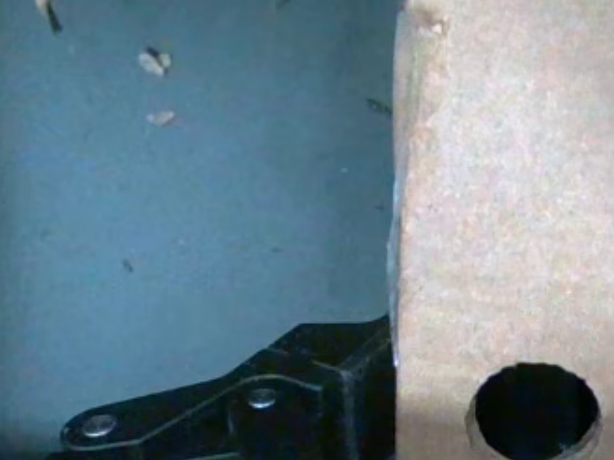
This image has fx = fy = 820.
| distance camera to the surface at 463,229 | 117 mm |
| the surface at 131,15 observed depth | 268 mm |
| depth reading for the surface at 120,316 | 290 mm |
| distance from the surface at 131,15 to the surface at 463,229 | 180 mm |
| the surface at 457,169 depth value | 116 mm |
